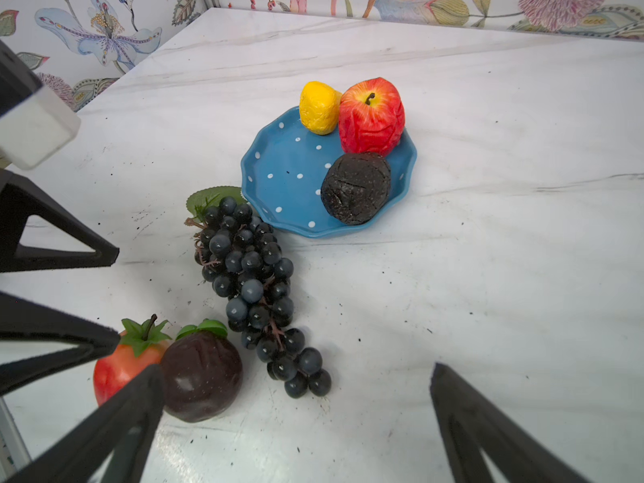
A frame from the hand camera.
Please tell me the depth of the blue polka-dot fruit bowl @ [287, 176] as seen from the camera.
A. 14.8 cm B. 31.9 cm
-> B.
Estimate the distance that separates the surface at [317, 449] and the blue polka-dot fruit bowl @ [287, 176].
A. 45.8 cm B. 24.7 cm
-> B.
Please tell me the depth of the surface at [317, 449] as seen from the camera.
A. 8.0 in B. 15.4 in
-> A.
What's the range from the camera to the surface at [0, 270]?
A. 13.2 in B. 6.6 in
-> B.
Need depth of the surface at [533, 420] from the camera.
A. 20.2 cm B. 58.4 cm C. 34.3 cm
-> A.
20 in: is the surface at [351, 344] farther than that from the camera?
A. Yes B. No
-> B.
